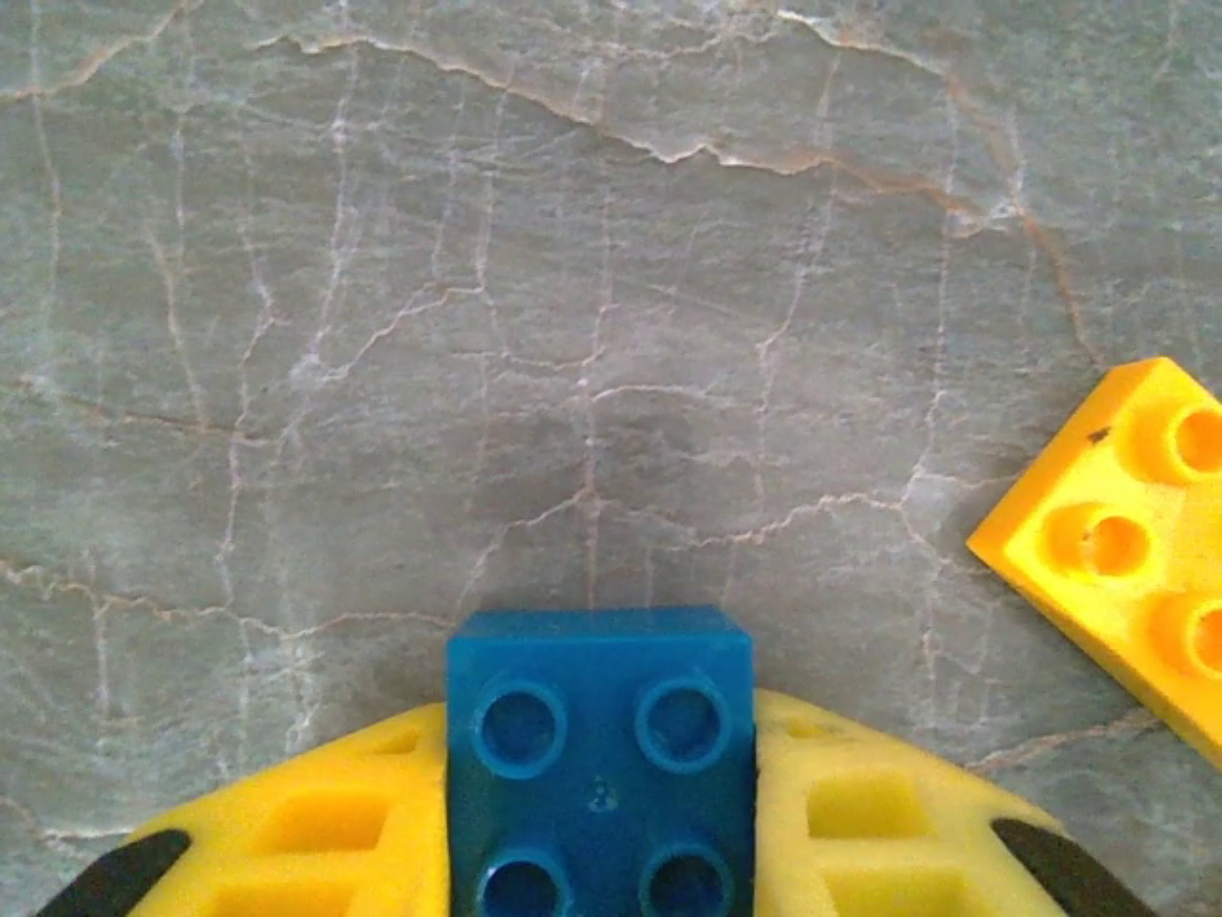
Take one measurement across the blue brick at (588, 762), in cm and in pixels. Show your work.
Actual size ≈ 3.1 cm
Endpoints: (449, 762), (753, 762)
Size in the image = 753 − 449 = 304 px
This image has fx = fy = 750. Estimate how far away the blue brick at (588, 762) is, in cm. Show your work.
Distance from the camera = focal length × actual size ÷ size in the image = 750 × 3.1 ÷ 304 = 7.6 cm
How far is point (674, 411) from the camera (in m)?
0.098
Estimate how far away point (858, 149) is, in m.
0.100
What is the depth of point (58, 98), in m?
0.097
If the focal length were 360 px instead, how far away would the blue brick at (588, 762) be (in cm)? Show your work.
Distance from the camera = focal length × actual size ÷ size in the image = 360 × 3.1 ÷ 304 = 3.7 cm
